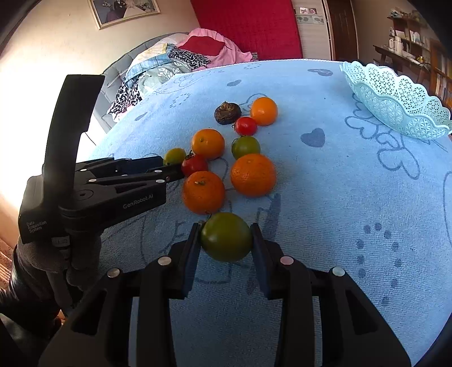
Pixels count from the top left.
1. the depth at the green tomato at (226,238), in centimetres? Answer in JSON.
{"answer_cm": 10.0}
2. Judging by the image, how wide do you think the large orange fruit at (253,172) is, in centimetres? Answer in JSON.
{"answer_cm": 3.9}
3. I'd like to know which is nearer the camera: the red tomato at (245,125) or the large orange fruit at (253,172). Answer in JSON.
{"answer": "large orange fruit"}
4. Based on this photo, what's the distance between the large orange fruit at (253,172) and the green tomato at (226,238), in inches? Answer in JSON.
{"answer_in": 2.4}
